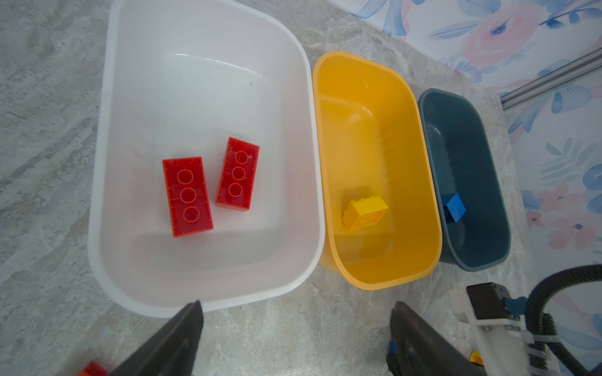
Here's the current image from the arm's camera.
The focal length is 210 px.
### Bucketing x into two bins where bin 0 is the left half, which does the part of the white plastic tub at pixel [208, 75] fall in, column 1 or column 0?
column 0

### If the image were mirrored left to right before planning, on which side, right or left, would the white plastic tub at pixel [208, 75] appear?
right

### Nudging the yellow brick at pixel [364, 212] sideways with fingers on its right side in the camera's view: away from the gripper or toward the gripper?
toward the gripper

